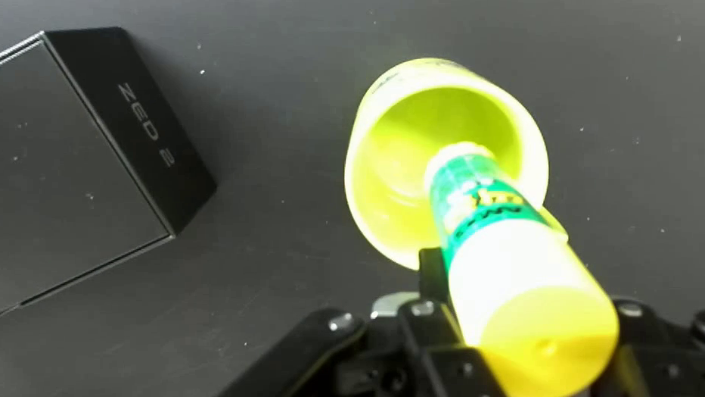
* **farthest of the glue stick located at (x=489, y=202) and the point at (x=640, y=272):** The point at (x=640, y=272).
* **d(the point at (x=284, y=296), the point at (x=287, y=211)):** 60 mm.
